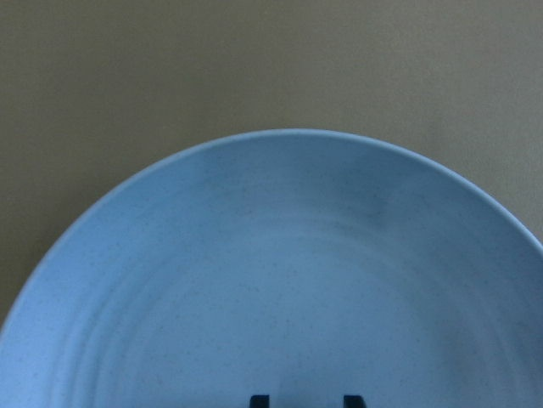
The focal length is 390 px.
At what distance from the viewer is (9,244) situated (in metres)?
0.175

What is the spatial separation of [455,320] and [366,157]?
76 mm

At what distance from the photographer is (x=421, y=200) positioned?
15.7 centimetres

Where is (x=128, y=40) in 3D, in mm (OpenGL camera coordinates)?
(-71, 80, -193)

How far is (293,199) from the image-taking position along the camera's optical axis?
0.166 metres

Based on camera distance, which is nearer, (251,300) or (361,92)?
(251,300)

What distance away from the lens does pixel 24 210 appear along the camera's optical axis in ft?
0.584

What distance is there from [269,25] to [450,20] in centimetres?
8.9

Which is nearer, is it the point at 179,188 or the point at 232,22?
the point at 179,188

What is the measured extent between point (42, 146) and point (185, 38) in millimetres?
85

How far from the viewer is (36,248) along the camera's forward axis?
175 mm

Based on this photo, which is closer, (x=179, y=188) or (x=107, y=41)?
(x=179, y=188)

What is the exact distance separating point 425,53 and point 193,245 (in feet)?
0.465

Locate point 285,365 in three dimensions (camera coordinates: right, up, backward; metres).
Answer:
(0.005, -0.067, -0.161)

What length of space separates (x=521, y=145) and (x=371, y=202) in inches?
3.17

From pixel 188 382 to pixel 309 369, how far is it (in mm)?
50

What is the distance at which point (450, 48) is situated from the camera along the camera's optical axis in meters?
0.190

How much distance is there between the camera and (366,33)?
0.192 m

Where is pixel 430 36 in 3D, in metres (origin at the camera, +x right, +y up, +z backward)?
(0.077, 0.081, -0.191)

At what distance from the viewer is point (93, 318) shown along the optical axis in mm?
153

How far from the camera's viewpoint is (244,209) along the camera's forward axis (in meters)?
0.166
